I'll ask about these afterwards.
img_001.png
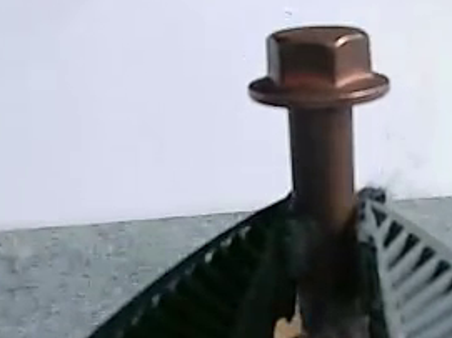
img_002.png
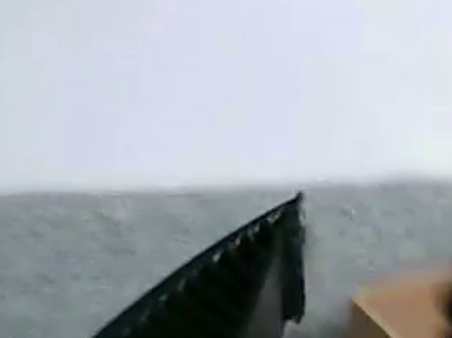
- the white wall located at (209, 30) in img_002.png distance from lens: 48.8 cm.
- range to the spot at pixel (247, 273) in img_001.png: 10.8 cm.
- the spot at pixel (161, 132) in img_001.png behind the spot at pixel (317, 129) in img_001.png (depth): 41.4 cm.
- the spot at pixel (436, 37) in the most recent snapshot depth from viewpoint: 54.7 cm.
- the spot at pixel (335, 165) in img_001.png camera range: 11.4 cm.
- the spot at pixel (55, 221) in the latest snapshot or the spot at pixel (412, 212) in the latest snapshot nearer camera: The spot at pixel (55, 221) in the latest snapshot.
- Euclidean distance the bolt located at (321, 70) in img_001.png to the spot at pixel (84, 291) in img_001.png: 36.2 cm.
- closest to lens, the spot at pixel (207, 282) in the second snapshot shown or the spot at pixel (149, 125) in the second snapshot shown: The spot at pixel (207, 282) in the second snapshot shown.
